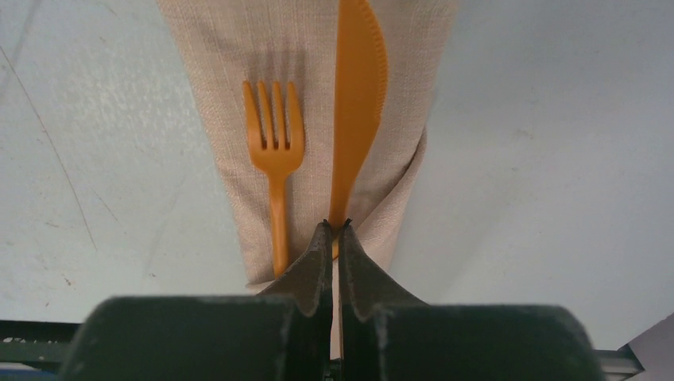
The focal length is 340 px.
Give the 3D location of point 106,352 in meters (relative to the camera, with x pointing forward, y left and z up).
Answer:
(0.030, 0.020, -0.014)

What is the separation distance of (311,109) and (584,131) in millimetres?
131

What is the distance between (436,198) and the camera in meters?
0.187

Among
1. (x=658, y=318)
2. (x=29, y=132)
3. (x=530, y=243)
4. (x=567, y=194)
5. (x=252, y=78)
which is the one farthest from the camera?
(x=658, y=318)

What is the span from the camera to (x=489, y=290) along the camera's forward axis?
9.74 inches

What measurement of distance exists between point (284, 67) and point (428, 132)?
0.248 ft

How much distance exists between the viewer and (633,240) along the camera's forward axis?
0.214 metres

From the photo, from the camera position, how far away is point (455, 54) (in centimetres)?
13.6

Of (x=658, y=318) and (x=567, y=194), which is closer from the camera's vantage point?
(x=567, y=194)

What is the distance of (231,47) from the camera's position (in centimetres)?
11.0

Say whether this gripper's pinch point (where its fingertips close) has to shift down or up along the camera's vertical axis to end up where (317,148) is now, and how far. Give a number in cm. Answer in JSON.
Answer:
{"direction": "up", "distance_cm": 3.5}

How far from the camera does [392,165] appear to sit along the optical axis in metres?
0.147

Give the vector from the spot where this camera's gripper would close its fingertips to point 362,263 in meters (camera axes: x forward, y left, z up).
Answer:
(-0.052, -0.008, -0.004)

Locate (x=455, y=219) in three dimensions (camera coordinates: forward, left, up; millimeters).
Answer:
(198, -66, -17)

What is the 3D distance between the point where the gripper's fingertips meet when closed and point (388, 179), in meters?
0.032

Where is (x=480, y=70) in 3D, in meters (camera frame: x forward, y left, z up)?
(0.141, -0.058, 0.050)

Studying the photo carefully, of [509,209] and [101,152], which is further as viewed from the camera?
[509,209]

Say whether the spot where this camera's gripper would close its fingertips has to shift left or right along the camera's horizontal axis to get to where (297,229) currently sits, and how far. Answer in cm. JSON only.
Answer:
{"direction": "left", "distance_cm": 2.0}

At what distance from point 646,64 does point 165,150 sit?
214mm

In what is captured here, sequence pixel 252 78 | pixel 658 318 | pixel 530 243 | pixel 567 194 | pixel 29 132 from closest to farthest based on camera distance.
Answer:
pixel 252 78
pixel 29 132
pixel 567 194
pixel 530 243
pixel 658 318

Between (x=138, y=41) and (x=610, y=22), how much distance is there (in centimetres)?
18.0

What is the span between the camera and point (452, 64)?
0.139 meters

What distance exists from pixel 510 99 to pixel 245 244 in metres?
0.146

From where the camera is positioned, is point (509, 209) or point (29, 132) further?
point (509, 209)

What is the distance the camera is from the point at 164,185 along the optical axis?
0.578ft

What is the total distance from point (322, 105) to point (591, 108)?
0.403 ft

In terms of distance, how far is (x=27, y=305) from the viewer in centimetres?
24.4
